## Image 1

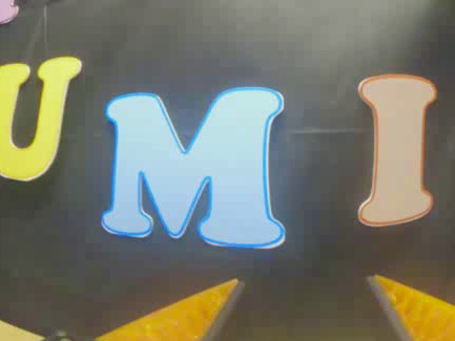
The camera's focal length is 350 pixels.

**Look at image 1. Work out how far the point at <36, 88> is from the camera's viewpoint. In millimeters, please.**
809 millimetres

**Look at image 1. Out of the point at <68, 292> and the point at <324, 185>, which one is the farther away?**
the point at <68, 292>

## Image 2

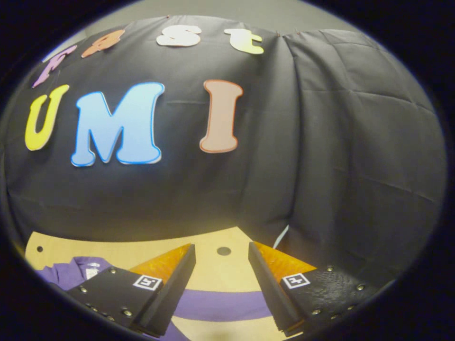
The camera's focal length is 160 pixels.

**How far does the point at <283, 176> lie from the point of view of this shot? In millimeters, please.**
695 millimetres

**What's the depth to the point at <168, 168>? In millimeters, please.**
491 millimetres

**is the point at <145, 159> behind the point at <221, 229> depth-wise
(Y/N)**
N

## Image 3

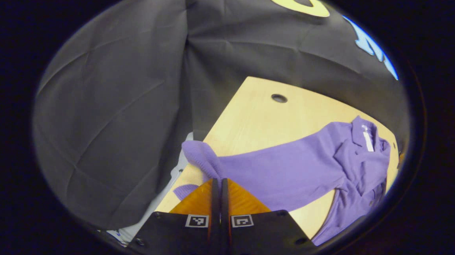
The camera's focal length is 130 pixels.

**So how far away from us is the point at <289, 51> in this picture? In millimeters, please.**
435 millimetres

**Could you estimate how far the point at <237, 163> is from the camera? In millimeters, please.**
222 millimetres

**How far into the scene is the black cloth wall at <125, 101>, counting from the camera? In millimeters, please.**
424 millimetres

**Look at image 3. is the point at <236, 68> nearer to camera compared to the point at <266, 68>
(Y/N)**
N

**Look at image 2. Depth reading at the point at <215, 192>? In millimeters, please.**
593 millimetres

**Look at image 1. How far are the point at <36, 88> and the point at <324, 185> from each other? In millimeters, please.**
777 millimetres

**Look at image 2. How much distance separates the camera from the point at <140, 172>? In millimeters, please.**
450 millimetres

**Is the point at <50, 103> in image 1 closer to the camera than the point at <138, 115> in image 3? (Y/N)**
N

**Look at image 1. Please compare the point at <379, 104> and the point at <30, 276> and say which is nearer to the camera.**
the point at <379, 104>

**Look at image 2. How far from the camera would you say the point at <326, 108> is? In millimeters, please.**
548 millimetres

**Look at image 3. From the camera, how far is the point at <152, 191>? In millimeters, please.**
626 millimetres

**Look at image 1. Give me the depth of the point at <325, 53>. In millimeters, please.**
638 millimetres

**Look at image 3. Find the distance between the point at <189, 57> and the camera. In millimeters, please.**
719 millimetres

